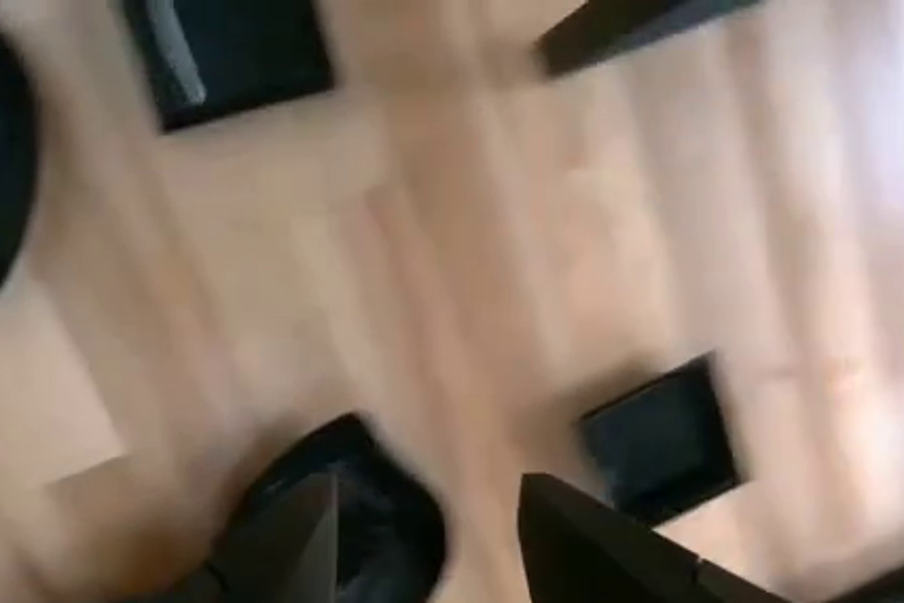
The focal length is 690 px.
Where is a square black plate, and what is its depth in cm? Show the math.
Position in the image: (653, 436)
Edges: (640, 387), (698, 502)
Size in the image = sqrt((698 - 640)^2 + (502 - 387)^2) = 129 px
True size: about 5.3 cm
Distance from the camera = focal length * true size / size in the image = 690 * 5.3 / 129 = 28.3 cm
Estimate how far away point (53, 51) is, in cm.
21.7
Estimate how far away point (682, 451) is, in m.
0.277
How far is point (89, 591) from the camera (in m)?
0.260
